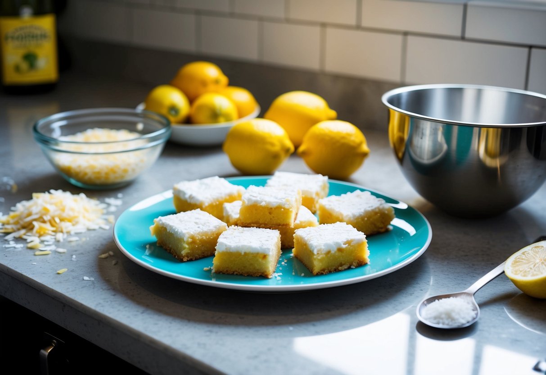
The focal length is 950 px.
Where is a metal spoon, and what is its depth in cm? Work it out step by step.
Pixel: (461, 294)
Opposite edges: (422, 322), (503, 272)
Size in pixels = √((503 − 422)² + (322 − 272)²) = 95 px
Actual size ≈ 7.7 cm
Depth = focal length × actual size / size in pixels = 950 × 7.7 / 95 = 77.0 cm
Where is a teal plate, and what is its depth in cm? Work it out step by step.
Pixel: (288, 267)
Opposite edges: (118, 246), (426, 248)
Size in pixels = √((426 − 118)² + (248 − 246)²) = 308 px
Actual size ≈ 26.8 cm
Depth = focal length × actual size / size in pixels = 950 × 26.8 / 308 = 82.7 cm
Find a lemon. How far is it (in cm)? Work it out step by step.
Pixel: (257, 146)
Opposite edges: (222, 146), (293, 146)
Size in pixels = 293 − 222 = 71 px
Actual size ≈ 7.5 cm
Depth = focal length × actual size / size in pixels = 950 × 7.5 / 71 = 100.4 cm
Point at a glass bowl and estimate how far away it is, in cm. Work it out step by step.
Pixel: (101, 144)
Opposite edges: (40, 146), (166, 141)
Size in pixels = √((166 − 40)² + (146 − 141)²) = 126 px
Actual size ≈ 13.2 cm
Depth = focal length × actual size / size in pixels = 950 × 13.2 / 126 = 99.5 cm
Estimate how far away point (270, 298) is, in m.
0.787
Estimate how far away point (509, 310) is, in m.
0.767
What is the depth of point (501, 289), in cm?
79.6
